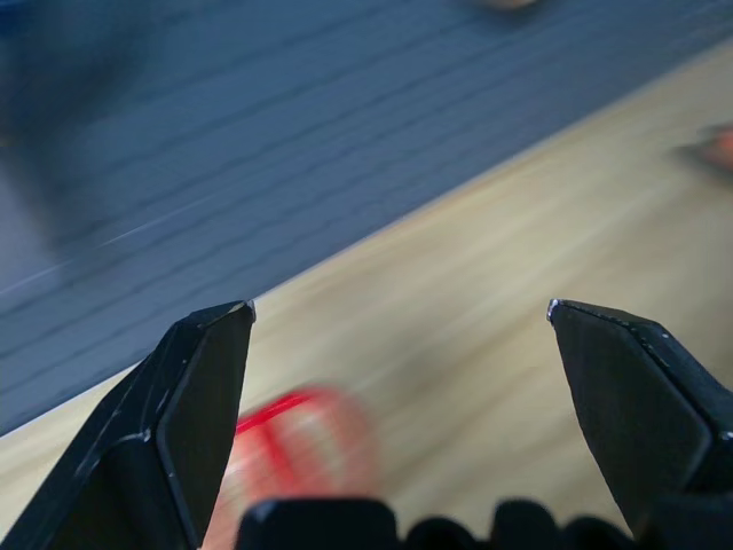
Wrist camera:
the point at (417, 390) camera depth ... 25.8cm
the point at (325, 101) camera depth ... 23.8cm
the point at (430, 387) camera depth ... 25.8cm
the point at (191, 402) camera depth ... 7.0cm
